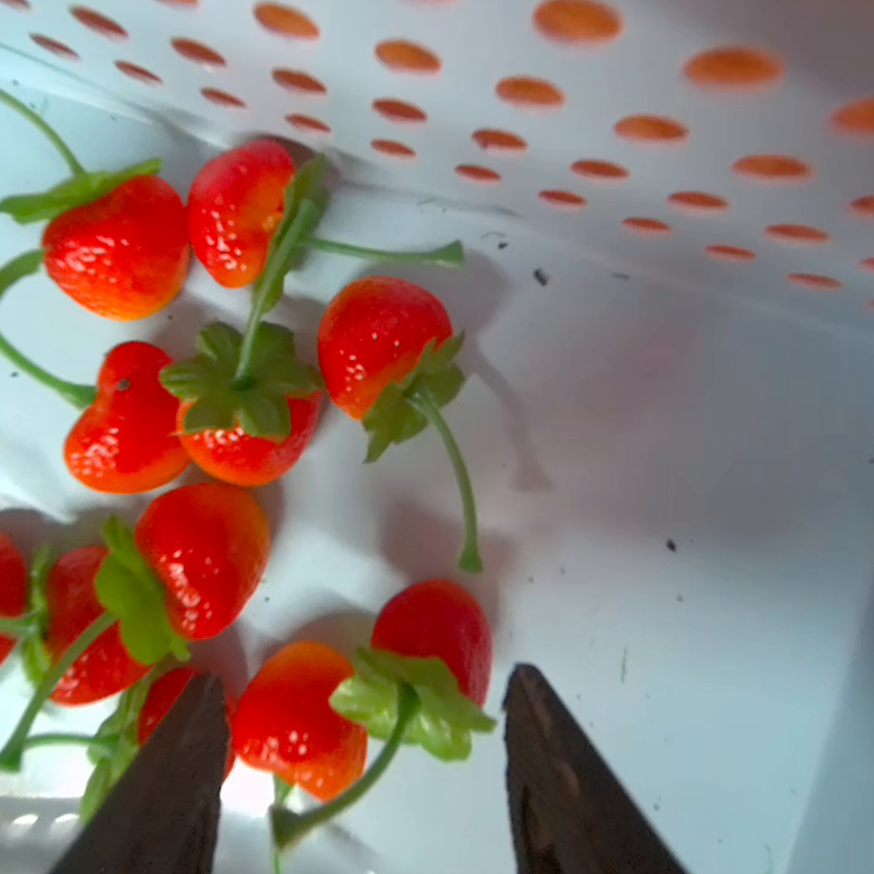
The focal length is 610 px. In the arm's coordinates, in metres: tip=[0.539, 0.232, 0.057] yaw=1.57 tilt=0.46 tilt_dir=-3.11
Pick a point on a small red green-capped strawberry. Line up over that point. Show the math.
Small red green-capped strawberry: pixel (293, 740)
Where the gripper would land: (376, 647)
Gap right in the picture ≈ -0.016 m
Gap up in the picture ≈ -0.017 m
Picture right, in the arm's axes = (cos(yaw), sin(yaw)) = (cos(1.57), sin(1.57)) = (0.001, 1.000)
Picture up, in the arm's axes = (-sin(yaw), cos(yaw)) = (-1.000, 0.001)
Move = gap right * picture right + gap up * picture up = -0.016 * (0.001, 1.000) + (-0.017) * (-1.000, 0.001) = (0.017, -0.016) m
Target = tip + move = (0.539, 0.232) + (0.017, -0.016) = (0.556, 0.216) m
Length of the move = sqrt(0.017^2 + (-0.016)^2) = 0.023 m
Lined up already (within 0.02 m)? 0.023 >= 0.02, so no
